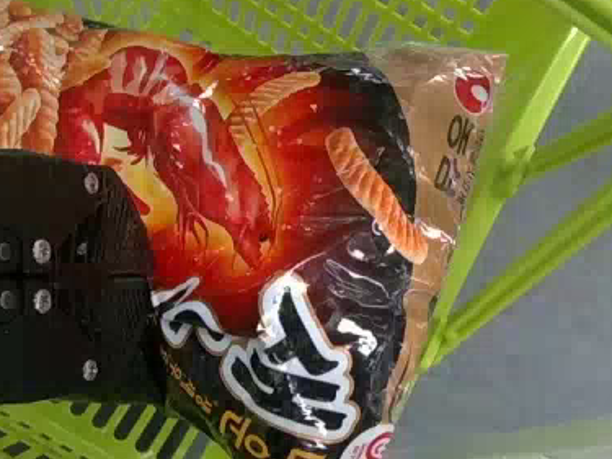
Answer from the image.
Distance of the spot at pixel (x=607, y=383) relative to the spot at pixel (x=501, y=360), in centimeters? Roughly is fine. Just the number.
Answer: 23
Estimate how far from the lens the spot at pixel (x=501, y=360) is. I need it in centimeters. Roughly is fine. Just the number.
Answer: 117
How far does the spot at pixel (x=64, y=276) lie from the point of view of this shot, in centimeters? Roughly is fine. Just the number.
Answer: 14
